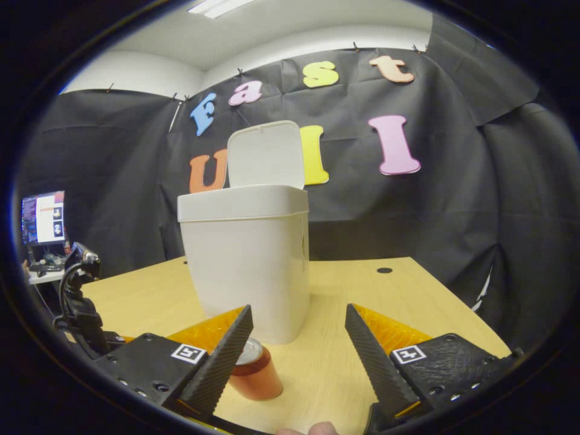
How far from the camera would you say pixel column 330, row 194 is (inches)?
Roughly 29.1 in from the viewpoint.
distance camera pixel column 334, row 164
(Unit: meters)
I'd estimate 0.731 m.
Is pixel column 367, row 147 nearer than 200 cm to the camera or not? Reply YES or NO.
YES
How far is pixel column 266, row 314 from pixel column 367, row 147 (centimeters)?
About 72.8 cm apart.
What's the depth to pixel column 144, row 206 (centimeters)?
97.0 cm.
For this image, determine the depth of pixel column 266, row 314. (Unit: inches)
Pixel column 266, row 314 sits about 10.0 in away.
